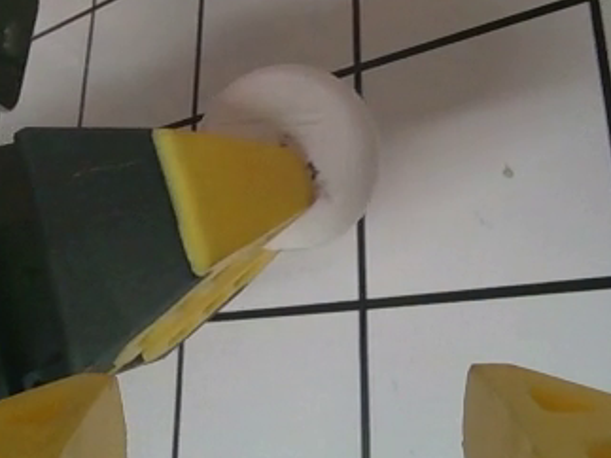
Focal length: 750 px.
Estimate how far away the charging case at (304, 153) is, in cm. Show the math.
Actual size ≈ 4.9 cm
Opposite edges: (258, 69), (347, 229)
Size in pixels = sqrt((347 - 258)^2 + (229 - 69)^2) = 183 px
Depth = focal length * actual size / size in pixels = 750 * 4.9 / 183 = 20.1 cm
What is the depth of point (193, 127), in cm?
38.1
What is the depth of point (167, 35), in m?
0.418
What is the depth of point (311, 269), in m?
0.308
